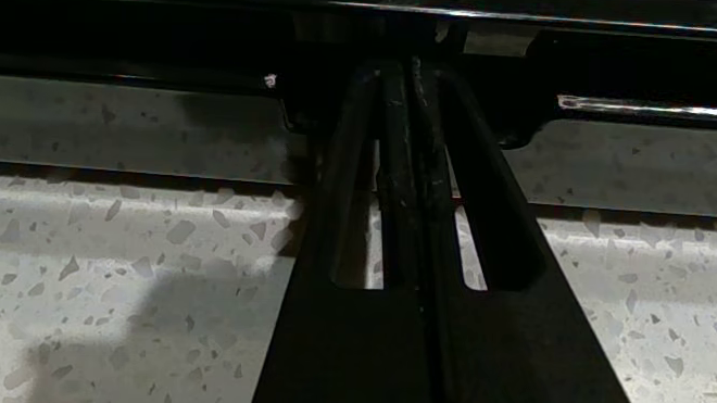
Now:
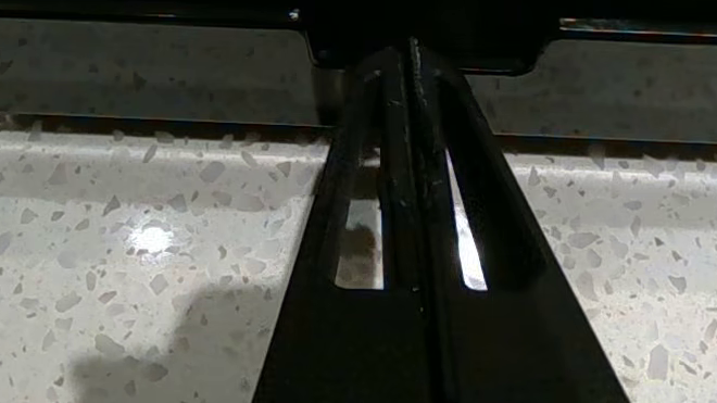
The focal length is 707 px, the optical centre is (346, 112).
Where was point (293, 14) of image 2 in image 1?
[269, 80]
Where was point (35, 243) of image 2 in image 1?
out of view
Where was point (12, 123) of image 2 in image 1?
out of view
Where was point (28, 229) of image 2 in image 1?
out of view
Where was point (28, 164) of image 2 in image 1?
out of view
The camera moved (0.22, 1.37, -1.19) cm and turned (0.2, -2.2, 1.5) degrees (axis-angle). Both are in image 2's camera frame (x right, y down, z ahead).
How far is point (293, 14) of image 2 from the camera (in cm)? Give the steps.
In image 1: (269, 80)
Lens distortion: small
Corrected for the turn = (269, 80) rotated by (-0.2, 2.2, -1.5) degrees = (296, 84)
Shift in y = 84 - 14 = 70 px
Pixels from centre = 84 - 112 = -28 px
Depth = (focal length · move down - pixels from centre · move ahead) / shift = (707 · 1.37 - (-28) · (-1.19)) / 70 = (968.59 - 33.32) / 70 = 935.27 / 70 = 13.4 cm
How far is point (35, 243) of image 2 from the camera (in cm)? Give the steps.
In image 1: out of view, so can't triangulate
Depth ≈ 16.3 cm
